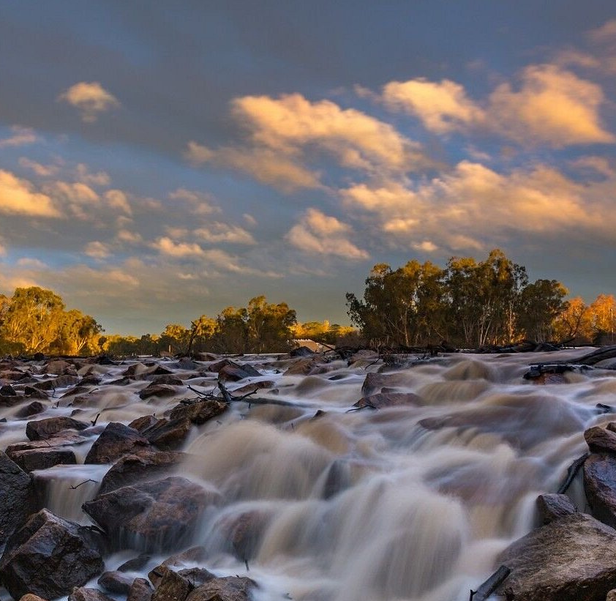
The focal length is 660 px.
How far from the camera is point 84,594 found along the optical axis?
135 inches

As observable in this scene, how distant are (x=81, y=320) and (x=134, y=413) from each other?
173ft

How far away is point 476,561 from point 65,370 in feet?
39.2

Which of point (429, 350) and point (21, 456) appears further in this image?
point (429, 350)

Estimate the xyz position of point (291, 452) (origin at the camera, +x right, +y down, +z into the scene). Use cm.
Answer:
(-14, 123, 530)

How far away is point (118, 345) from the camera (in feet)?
203

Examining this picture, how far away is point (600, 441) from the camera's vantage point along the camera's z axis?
167 inches

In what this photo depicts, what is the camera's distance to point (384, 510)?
13.9 feet

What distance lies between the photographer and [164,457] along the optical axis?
5.35 m

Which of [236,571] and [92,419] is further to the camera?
[92,419]

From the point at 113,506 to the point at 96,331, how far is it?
189 feet

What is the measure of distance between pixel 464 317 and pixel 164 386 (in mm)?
29879

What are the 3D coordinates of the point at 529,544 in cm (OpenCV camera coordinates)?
(109, 122, 336)

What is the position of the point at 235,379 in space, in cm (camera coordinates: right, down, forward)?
(-110, 121, 993)

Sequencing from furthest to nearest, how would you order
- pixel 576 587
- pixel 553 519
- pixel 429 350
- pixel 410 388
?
1. pixel 429 350
2. pixel 410 388
3. pixel 553 519
4. pixel 576 587

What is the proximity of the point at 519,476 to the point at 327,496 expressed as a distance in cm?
129

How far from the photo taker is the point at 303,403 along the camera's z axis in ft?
23.6

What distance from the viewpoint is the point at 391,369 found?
9391 millimetres

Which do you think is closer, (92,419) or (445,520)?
(445,520)

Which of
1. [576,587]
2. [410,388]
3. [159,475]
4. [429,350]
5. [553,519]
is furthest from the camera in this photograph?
[429,350]

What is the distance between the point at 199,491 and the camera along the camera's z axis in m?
4.78

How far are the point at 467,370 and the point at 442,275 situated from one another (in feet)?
105

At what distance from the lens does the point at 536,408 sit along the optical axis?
599 centimetres
